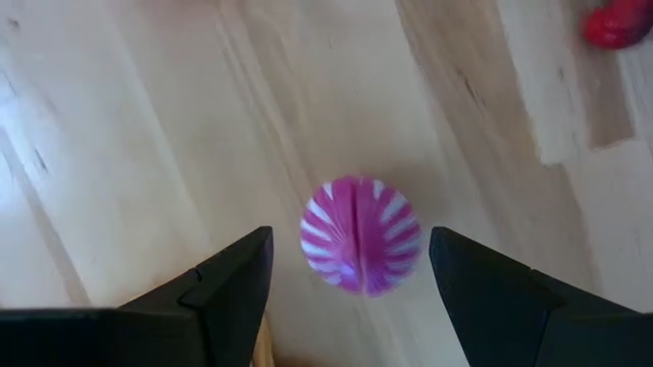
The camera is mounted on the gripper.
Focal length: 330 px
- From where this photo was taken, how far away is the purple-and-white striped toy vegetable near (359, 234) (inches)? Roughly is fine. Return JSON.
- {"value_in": 5}
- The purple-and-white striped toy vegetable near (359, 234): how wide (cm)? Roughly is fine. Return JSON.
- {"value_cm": 5}
